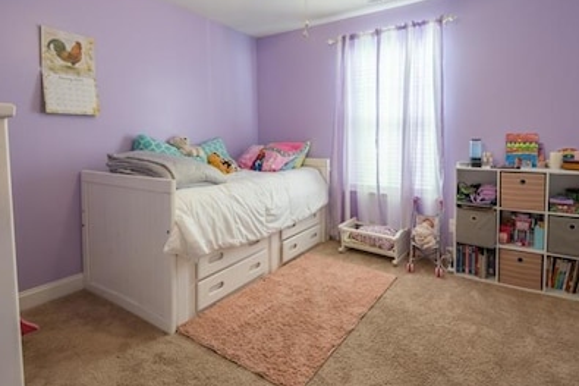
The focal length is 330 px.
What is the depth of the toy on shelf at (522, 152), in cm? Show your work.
Edge pixels: (504, 149), (541, 149)
Physical span ≈ 28.4 cm
Span in pixels = 541 - 504 = 37 px
Distance = focal length * physical span / span in pixels = 330 * 28.4 / 37 = 253.3 cm
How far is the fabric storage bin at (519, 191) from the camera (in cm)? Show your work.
Edge pixels: (498, 190), (546, 190)
Physical span ≈ 34.4 cm
Span in pixels = 546 - 498 = 48 px
Distance = focal length * physical span / span in pixels = 330 * 34.4 / 48 = 236.5 cm
